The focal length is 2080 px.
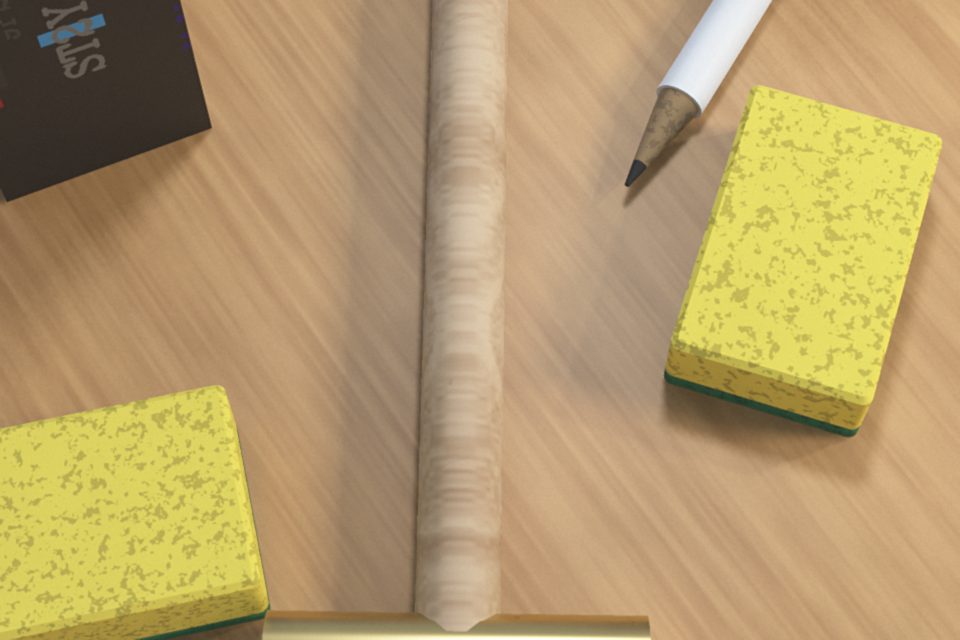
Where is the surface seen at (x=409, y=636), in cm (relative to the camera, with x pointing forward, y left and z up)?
(58.9, 2.0, -9.0)

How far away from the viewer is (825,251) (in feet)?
2.074

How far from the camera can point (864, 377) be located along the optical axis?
0.615m

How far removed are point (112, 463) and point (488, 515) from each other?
0.110m

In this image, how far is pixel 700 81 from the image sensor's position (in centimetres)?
67.3

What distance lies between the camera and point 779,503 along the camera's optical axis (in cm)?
63.2

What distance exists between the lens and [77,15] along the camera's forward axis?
1.962ft

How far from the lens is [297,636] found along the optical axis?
0.589 m

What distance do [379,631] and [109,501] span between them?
0.282ft

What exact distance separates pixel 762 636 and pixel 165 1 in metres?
0.257

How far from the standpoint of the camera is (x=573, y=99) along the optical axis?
0.688 metres

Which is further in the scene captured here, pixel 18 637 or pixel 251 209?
pixel 251 209

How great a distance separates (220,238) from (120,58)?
7.2 centimetres

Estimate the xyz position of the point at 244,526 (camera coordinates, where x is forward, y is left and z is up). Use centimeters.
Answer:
(59.3, 6.7, -5.9)

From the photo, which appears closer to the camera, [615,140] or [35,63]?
[35,63]

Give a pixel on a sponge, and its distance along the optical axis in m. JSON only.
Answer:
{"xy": [803, 261], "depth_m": 0.631}

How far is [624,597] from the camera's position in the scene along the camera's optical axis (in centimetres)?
62.0

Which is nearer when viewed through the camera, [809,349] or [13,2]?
[13,2]
